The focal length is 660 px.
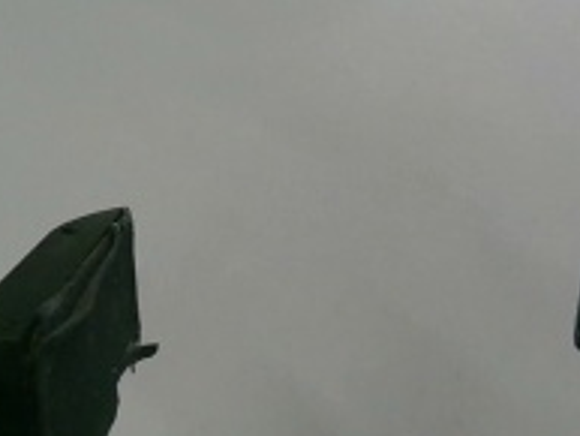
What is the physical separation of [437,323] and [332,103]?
0.284 feet

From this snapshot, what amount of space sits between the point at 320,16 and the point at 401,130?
6.4 cm

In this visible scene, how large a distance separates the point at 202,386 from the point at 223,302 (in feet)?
0.080

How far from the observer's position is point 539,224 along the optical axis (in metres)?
0.197

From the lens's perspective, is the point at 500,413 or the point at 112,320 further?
the point at 500,413

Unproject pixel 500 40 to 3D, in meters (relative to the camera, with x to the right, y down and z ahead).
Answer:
(0.079, -0.067, 0.243)

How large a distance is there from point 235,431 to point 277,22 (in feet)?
0.508

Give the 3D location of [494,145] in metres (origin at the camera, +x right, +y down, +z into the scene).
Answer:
(0.068, -0.024, 0.215)

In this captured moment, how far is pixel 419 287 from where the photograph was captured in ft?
0.608

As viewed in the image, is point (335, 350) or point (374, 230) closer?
point (335, 350)

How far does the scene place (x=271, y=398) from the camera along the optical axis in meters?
0.168

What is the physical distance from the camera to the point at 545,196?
0.664 ft

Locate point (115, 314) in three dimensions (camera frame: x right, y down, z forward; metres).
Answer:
(-0.024, 0.013, 0.089)

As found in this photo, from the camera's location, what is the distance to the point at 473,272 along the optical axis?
188mm

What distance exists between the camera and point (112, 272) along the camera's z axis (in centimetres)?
8.9

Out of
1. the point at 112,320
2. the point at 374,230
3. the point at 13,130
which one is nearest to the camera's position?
the point at 112,320

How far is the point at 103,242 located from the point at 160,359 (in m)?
0.091

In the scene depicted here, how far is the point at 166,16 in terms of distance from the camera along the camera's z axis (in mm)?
252

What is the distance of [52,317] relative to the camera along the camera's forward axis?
0.071 m

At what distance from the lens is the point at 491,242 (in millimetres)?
194

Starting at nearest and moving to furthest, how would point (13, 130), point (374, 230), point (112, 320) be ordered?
point (112, 320) → point (374, 230) → point (13, 130)

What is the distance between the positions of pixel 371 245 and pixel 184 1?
0.428ft

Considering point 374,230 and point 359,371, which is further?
point 374,230
